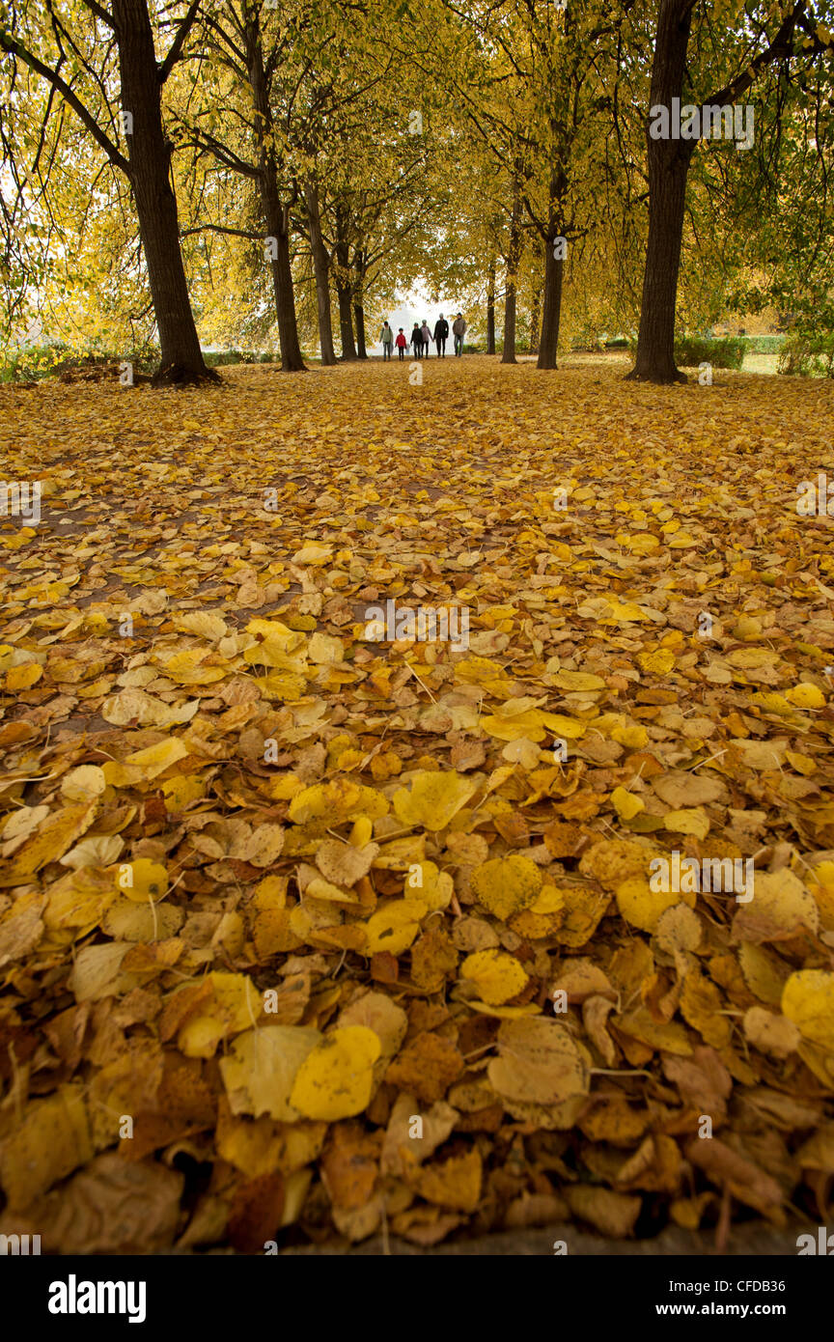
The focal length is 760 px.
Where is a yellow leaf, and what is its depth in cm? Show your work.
Pixel: (337, 1074)
Endpoints: (307, 1117), (369, 1029)
Apparent size = √((369 − 307)² + (1117 − 1029)²) = 108 px
True size ≈ 6.5 cm
Depth = focal length × true size ÷ apparent size = 760 × 6.5 ÷ 108 = 45.7 cm
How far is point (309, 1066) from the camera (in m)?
0.461
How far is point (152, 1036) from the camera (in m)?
0.472
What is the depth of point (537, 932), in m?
0.505
